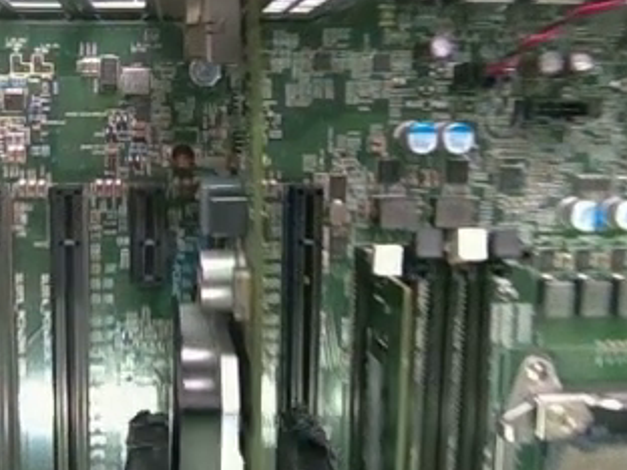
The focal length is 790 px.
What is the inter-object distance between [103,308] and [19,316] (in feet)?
0.073

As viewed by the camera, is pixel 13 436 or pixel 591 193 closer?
pixel 13 436

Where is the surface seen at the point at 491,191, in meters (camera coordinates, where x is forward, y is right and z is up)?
(0.223, 0.047, 0.012)

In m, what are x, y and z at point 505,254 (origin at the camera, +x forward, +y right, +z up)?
(0.205, 0.046, -0.004)

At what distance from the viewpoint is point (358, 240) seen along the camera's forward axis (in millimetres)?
217

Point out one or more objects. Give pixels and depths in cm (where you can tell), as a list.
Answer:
- green motherboard (87, 111): 19.8 cm
- gpu (210, 372)

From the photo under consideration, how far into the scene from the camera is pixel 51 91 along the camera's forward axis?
0.640ft

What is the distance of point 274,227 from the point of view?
0.689ft

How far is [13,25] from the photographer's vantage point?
0.191 m

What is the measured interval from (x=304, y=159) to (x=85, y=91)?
60 millimetres

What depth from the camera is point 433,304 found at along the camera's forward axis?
8.64 inches

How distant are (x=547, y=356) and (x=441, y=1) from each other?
0.333 feet

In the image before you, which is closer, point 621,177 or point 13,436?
point 13,436

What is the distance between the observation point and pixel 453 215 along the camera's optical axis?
8.49 inches

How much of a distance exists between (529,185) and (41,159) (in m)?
0.131

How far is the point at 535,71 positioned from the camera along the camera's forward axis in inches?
8.59

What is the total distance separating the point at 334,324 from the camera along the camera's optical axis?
219 millimetres
